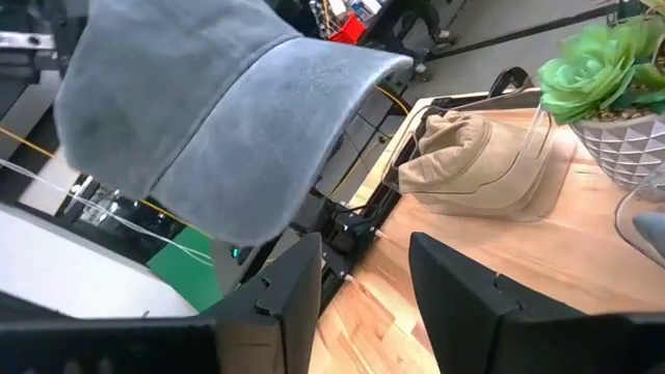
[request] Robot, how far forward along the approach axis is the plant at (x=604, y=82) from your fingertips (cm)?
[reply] approximately 19.4 centimetres
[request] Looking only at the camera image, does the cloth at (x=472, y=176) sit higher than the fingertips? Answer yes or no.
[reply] yes
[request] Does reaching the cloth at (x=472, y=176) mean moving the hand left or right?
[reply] right
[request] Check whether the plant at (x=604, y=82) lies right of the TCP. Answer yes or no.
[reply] yes
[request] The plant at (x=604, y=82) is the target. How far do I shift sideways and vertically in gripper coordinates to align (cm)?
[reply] 20.9 centimetres to the right, 4.0 centimetres up
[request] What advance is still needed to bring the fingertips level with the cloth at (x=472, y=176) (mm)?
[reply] approximately 342 millimetres
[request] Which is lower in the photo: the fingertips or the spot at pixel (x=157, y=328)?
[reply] the spot at pixel (x=157, y=328)
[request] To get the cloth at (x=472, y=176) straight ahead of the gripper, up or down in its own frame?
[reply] down
